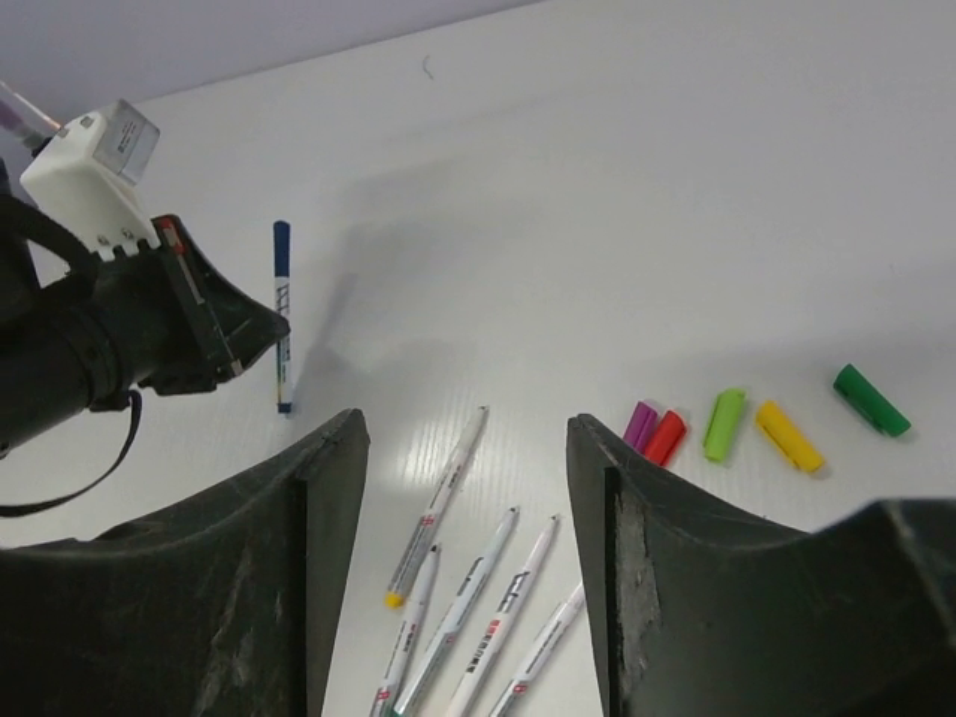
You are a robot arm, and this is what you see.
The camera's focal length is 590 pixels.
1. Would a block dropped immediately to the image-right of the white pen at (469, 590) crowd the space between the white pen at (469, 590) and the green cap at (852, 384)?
Yes.
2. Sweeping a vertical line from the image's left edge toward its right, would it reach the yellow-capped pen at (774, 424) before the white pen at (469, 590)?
No.
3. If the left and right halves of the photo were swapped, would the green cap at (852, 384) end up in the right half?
No.
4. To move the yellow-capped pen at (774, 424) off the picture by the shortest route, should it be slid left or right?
Right.
